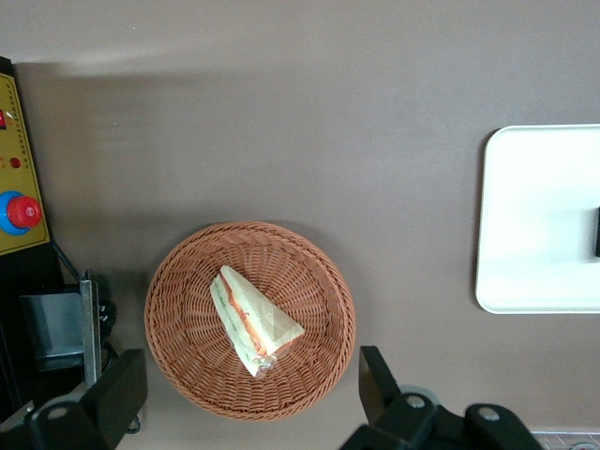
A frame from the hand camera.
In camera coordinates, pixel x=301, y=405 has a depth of 20.3 in.
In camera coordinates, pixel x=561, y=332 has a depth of 21.3 in.
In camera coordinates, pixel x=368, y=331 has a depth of 21.8 in.
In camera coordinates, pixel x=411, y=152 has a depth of 19.9 in.
